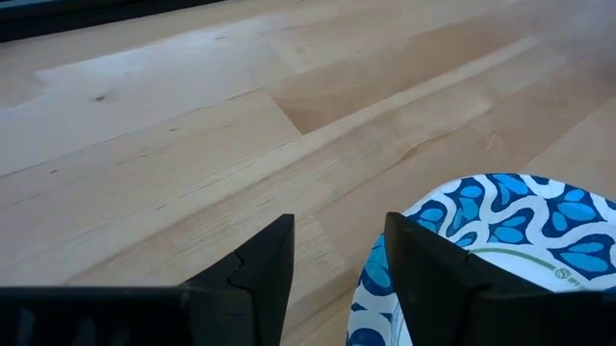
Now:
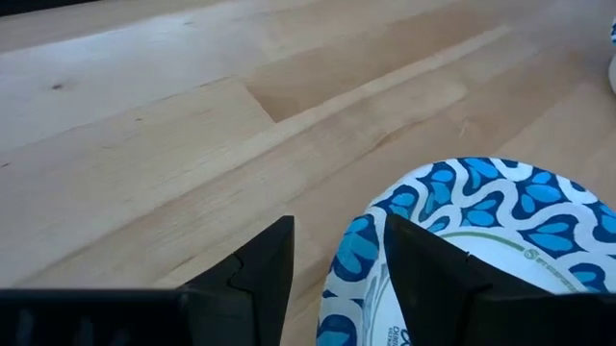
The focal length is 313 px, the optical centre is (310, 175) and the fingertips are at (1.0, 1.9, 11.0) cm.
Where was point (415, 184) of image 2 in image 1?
[443, 199]
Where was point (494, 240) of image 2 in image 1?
[522, 258]
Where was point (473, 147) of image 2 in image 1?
[500, 162]
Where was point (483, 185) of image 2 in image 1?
[513, 201]
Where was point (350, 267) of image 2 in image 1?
[379, 281]
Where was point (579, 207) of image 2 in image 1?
[614, 226]
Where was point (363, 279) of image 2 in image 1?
[391, 293]
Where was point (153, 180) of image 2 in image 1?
[186, 188]
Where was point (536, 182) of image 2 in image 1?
[568, 199]
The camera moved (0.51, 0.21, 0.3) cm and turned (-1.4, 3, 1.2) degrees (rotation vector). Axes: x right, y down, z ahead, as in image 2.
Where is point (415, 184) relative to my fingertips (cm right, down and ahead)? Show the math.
In image 1: (443, 199)
Lens distortion: small
Without the rotation = (443, 199) rotated by (1.4, -3, -1.2) degrees = (424, 188)
Shift in x = 424 − 415 = 9 px, too small to triangulate
Estimated depth ≈ 13.1 cm
Right of the camera = (x − centre x) × depth / focal length = (415 − 310) × 13.1 / 313 = 4.4 cm
Down from the camera = (y − centre y) × depth / focal length = (184 − 175) × 13.1 / 313 = 0.4 cm
From the fingertips = (right, down, depth) − fingertips = (4.4, 0.4, 13.1) − (1.0, 1.9, 11.0) = (3.4, -1.5, 2.1) cm
Is that point where the fingertips would close? no
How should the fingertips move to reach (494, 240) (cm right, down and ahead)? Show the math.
In image 1: (522, 258)
Lens distortion: small
Without the rotation = (522, 258) rotated by (1.4, -3, -1.2) degrees = (499, 243)
Shift in x = 499 − 494 = 5 px, too small to triangulate
Estimated depth ≈ 16.2 cm
Right of the camera = (x − centre x) × depth / focal length = (494 − 310) × 16.2 / 313 = 9.5 cm
Down from the camera = (y − centre y) × depth / focal length = (240 − 175) × 16.2 / 313 = 3.4 cm
From the fingertips = (right, down, depth) − fingertips = (9.5, 3.4, 16.2) − (1.0, 1.9, 11.0) = (8.5, 1.5, 5.2) cm
Is that point where the fingertips would close? no
